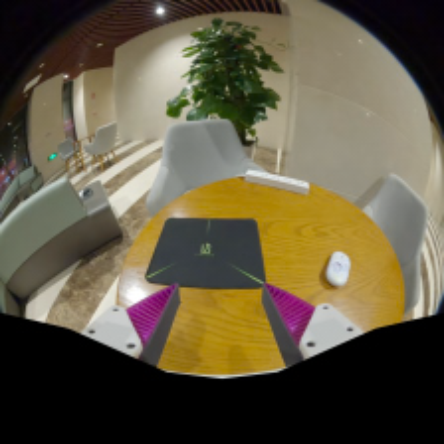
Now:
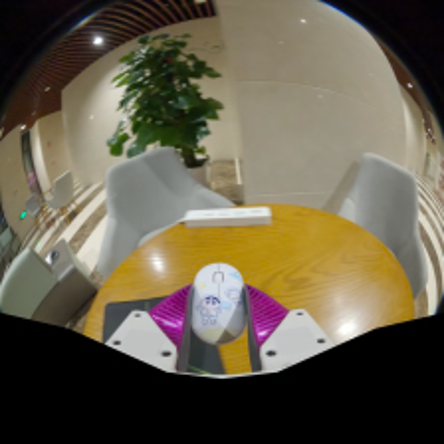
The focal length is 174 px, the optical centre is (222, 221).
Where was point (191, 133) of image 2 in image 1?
[249, 115]
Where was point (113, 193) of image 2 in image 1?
[171, 146]
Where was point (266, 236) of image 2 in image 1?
[303, 201]
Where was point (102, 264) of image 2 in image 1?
[152, 200]
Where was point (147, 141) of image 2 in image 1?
[209, 111]
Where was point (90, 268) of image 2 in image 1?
[119, 213]
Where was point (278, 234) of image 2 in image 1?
[311, 202]
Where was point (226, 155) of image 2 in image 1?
[271, 144]
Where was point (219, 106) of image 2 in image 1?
[277, 97]
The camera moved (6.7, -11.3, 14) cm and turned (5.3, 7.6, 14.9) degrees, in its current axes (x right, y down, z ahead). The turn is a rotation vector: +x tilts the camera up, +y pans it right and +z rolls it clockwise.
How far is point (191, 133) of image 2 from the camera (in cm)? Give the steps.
Match in image 1: (249, 115)
Lens distortion: too large to triangulate
Depth: about 114.1 cm
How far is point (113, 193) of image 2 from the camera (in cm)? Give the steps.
Match in image 1: (171, 146)
Lens distortion: too large to triangulate
Depth: about 85.8 cm
